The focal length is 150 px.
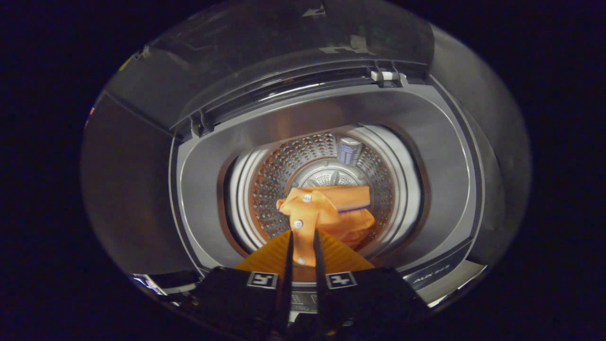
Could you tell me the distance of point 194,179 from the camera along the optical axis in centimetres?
17.0

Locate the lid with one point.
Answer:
(283, 51)

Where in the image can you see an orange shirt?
(331, 208)

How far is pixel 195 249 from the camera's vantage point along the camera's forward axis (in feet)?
0.433

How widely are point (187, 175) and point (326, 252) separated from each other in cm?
19.8

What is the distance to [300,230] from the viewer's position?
148mm

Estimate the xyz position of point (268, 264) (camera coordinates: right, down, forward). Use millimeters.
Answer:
(-26, 70, 80)

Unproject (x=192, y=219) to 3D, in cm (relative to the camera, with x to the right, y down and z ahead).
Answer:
(-14.7, 6.9, 14.5)

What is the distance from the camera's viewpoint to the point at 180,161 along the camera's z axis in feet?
0.522

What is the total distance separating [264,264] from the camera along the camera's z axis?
0.080m

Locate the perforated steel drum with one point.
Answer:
(274, 180)

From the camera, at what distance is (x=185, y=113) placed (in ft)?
0.458

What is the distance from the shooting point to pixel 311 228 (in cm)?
14.9

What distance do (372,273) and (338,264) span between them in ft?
0.094

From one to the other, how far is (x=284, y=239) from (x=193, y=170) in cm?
16.3

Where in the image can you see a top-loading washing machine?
[441, 156]

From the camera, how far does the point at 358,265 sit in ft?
0.247
